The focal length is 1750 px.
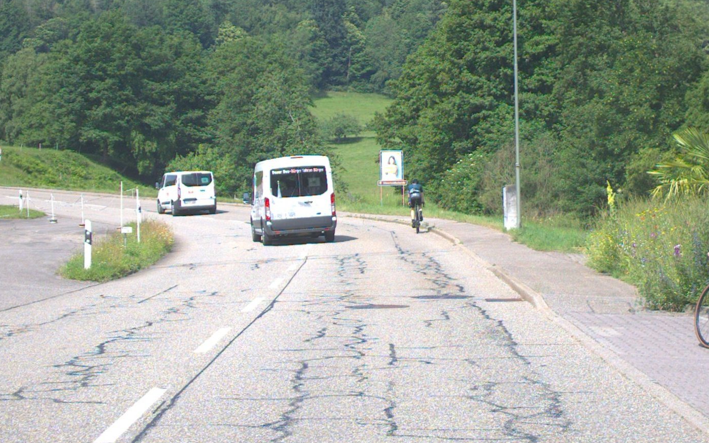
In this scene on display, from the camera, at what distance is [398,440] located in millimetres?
10661

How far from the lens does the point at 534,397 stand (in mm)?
12732

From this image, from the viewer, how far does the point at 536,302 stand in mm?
22041

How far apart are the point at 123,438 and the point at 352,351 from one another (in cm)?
549

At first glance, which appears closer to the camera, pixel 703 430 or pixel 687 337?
pixel 703 430

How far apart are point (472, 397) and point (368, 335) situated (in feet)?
15.8

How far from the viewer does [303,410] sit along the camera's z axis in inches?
469

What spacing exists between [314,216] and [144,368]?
3287cm

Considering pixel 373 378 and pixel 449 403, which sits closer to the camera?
pixel 449 403

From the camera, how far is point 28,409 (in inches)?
483

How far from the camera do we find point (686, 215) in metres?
23.7

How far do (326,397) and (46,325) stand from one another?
320 inches

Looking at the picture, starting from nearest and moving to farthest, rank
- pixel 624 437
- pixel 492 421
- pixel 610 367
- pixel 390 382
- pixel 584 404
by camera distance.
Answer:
pixel 624 437 < pixel 492 421 < pixel 584 404 < pixel 390 382 < pixel 610 367

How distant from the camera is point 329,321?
1935 cm

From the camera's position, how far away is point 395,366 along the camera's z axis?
14.7 m

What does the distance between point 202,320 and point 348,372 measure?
581cm

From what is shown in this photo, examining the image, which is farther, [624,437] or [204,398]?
[204,398]

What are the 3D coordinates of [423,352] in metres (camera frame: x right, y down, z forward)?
(0.63, 1.18, 15.97)

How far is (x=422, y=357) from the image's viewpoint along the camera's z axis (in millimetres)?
15420

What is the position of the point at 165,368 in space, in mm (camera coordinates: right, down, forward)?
(-1574, 1216, 14643)

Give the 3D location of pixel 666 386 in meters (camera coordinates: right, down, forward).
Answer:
(2.33, 1.22, 13.01)

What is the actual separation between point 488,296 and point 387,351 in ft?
24.3

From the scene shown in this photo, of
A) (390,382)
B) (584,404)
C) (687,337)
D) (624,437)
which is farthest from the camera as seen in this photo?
(687,337)
